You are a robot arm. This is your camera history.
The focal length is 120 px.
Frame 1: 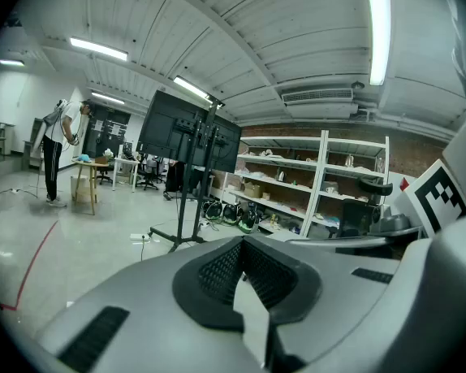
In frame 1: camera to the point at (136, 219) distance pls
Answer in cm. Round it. In camera coordinates, the point at (136, 219) has a depth of 164 cm.
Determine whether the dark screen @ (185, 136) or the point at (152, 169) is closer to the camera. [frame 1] In the comparison between the dark screen @ (185, 136) and the point at (152, 169), the closer to the camera is the dark screen @ (185, 136).
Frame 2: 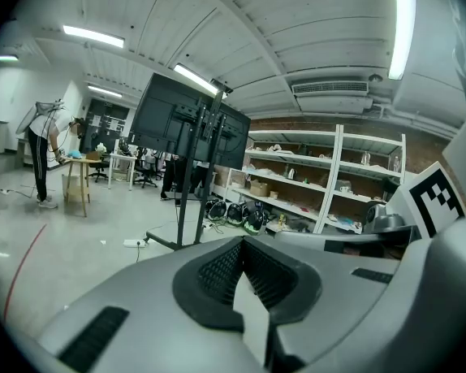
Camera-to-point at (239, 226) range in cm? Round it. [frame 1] Along the camera's viewing axis, the point at (239, 226) is 228 cm out.
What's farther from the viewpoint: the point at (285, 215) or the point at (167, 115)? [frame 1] Between the point at (285, 215) and the point at (167, 115), the object deeper in the scene is the point at (285, 215).
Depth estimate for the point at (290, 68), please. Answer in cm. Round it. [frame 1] Looking through the camera, the point at (290, 68) is about 137 cm away.
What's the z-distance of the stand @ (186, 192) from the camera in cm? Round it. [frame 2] The distance between the lens and the stand @ (186, 192) is 106 cm.
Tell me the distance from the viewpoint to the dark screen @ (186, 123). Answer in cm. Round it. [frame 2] The range from the camera to the dark screen @ (186, 123) is 100 cm.
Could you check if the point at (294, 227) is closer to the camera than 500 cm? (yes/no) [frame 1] yes
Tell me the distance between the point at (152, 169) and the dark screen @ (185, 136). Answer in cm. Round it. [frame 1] The point at (152, 169) and the dark screen @ (185, 136) sit about 270 cm from each other.
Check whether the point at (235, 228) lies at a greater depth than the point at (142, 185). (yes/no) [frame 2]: no
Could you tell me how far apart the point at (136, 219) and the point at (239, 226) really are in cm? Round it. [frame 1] The distance separating the point at (136, 219) and the point at (239, 226) is roughly 176 cm.
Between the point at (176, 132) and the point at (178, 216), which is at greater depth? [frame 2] Between the point at (176, 132) and the point at (178, 216), the one lying at greater depth is the point at (178, 216).
